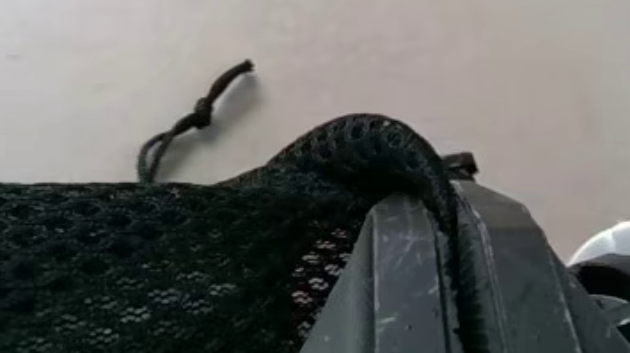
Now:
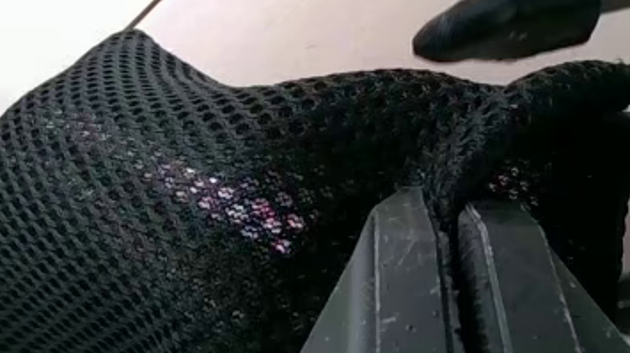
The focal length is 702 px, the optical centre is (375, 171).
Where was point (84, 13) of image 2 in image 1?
out of view
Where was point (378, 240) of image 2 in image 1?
on the gripper
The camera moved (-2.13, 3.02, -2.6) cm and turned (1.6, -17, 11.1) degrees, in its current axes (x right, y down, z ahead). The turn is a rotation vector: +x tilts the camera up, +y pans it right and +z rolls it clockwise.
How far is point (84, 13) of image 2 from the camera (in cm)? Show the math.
Match in image 1: out of view, so can't triangulate
Depth ≈ 23.2 cm
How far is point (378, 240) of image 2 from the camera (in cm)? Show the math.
Match in image 1: it moves with the camera, so can't triangulate
Depth ≈ 7.9 cm
